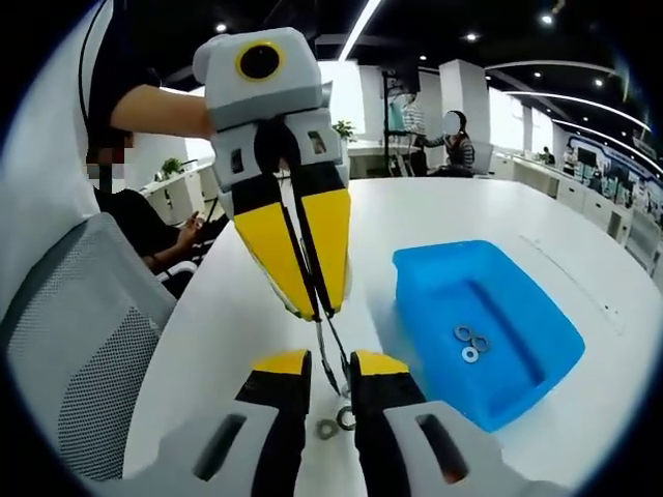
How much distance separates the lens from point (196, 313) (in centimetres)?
20.9

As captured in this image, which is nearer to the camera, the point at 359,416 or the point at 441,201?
the point at 359,416

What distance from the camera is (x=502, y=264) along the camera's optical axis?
0.17 m

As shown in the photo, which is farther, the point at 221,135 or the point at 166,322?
the point at 166,322

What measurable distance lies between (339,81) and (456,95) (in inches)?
88.77

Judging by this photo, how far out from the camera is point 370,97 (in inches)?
136.31

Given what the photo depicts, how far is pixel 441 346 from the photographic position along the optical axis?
0.390ft

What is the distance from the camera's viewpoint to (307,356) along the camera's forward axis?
0.10 meters

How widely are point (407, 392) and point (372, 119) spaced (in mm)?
4557

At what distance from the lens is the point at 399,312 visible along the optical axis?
0.20m

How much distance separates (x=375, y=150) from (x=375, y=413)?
7.180ft

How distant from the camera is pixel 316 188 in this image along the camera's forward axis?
91 mm

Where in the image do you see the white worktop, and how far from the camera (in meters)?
(237, 341), 0.178 meters

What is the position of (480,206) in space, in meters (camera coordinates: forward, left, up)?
(0.432, -0.356, 0.112)

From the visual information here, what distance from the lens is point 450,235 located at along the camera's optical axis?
32.0 cm

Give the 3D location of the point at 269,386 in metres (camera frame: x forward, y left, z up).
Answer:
(0.066, 0.023, -0.048)

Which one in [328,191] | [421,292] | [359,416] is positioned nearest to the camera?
[359,416]

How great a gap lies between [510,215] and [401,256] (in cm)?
41.5
